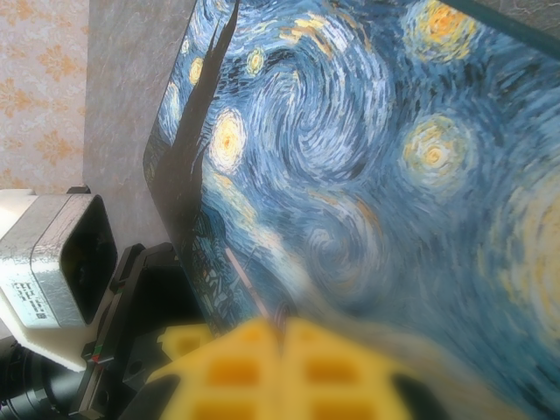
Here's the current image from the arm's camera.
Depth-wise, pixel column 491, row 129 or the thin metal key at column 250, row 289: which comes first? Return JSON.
{"value": "pixel column 491, row 129"}
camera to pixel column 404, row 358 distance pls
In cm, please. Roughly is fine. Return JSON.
{"value_cm": 7}
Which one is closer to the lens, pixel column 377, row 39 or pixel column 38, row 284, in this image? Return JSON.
{"value": "pixel column 377, row 39"}
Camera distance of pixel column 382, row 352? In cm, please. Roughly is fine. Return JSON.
{"value_cm": 8}
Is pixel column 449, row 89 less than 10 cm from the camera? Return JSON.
{"value": true}
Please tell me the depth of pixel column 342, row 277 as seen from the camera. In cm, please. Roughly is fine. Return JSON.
{"value_cm": 9}
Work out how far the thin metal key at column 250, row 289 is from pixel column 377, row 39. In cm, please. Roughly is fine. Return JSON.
{"value_cm": 8}
